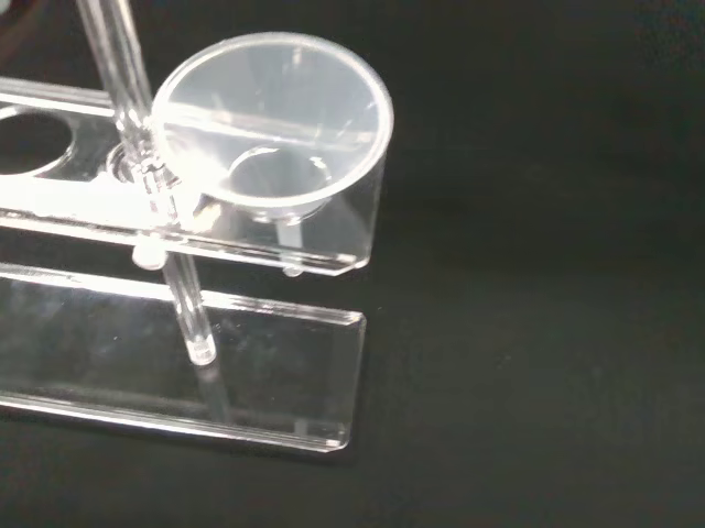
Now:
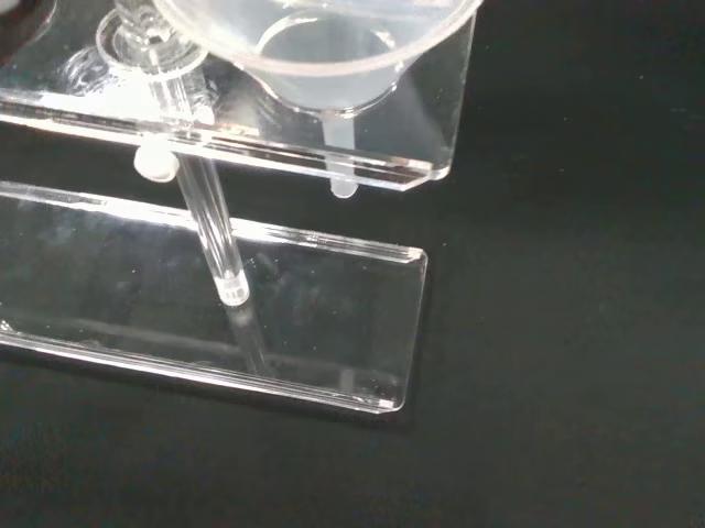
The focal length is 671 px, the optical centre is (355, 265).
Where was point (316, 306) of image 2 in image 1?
[273, 363]
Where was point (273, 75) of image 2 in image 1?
[242, 202]
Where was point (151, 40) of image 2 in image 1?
[148, 168]
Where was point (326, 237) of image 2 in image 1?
[281, 304]
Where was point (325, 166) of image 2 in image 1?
[279, 259]
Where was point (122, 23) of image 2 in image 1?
[126, 155]
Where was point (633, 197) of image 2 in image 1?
[532, 266]
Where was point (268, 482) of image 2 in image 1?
[234, 513]
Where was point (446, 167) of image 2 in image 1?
[365, 259]
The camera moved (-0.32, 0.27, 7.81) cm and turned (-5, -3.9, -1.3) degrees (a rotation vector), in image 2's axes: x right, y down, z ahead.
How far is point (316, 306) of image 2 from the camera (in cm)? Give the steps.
Same point in image 1: (273, 363)
Lens distortion: small
With the camera's turn undone = (273, 363) rotated by (5, 3.9, 1.3) degrees = (318, 302)
Parallax in y = 302 - 306 = -4 px, too small to triangulate
Depth by eye ≈ 37.2 cm
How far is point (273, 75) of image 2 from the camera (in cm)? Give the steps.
Same point in image 1: (242, 202)
Lens distortion: small
With the camera's turn undone = (242, 202) rotated by (5, 3.9, 1.3) degrees = (290, 141)
Parallax in y = 141 - 75 = 66 px
Pixels from centre = 141 - 265 = -124 px
Depth = (focal length · move down - pixels from centre · move ahead) / parallax = (671 · 0.27 - (-124) · 7.81) / 66 = (181.17 - (-968.44)) / 66 = 1149.61 / 66 = 17.4 cm
